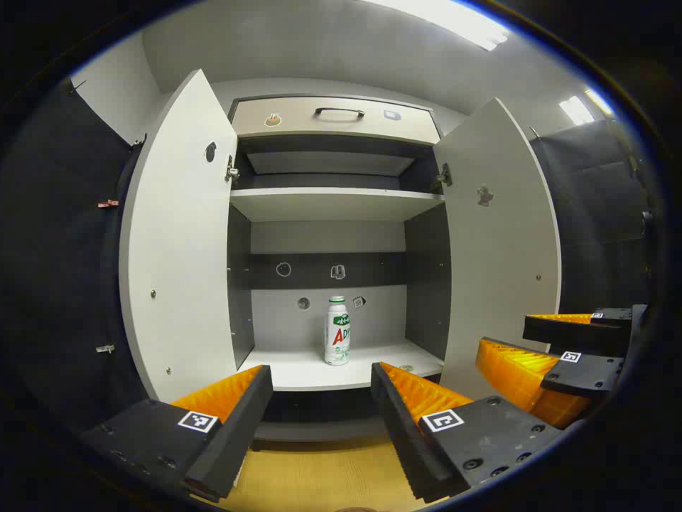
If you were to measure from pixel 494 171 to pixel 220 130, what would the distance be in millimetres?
498

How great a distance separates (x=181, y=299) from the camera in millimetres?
226

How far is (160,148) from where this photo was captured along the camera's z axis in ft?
0.528

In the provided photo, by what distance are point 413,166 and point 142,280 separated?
708 mm

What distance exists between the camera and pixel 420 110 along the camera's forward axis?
489 mm

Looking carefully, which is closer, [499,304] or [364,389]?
[499,304]

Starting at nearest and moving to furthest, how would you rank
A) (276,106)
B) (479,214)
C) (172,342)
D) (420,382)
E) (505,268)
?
(420,382) < (172,342) < (505,268) < (479,214) < (276,106)

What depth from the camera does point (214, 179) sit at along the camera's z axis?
1.069 ft

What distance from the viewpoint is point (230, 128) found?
36.4cm

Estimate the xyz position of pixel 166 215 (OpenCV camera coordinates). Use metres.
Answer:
(-0.195, -0.054, 0.197)

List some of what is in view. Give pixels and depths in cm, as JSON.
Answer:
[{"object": "cabinet doors", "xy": [180, 242], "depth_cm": 23.1}]

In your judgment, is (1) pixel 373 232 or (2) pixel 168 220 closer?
(2) pixel 168 220

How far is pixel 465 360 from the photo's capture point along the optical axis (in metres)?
0.375

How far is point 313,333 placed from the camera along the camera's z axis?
67.1 centimetres

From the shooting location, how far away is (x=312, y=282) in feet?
2.232

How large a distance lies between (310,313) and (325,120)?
2.008 feet

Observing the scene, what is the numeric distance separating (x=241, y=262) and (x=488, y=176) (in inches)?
23.80

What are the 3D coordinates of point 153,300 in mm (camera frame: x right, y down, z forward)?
(-188, 51, 167)
